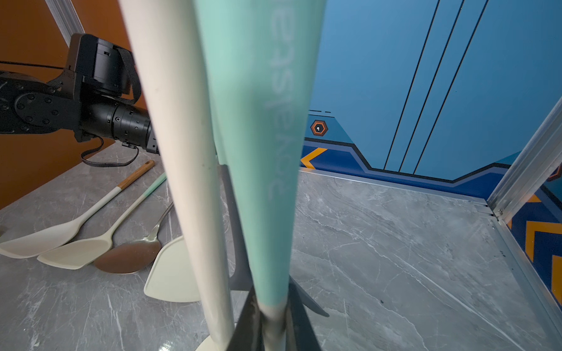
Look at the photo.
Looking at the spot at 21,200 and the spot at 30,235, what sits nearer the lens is the spot at 30,235.
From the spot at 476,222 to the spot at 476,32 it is 36 centimetres.
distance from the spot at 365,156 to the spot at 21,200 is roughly 91 centimetres
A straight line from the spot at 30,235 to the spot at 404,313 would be 73 centimetres long.
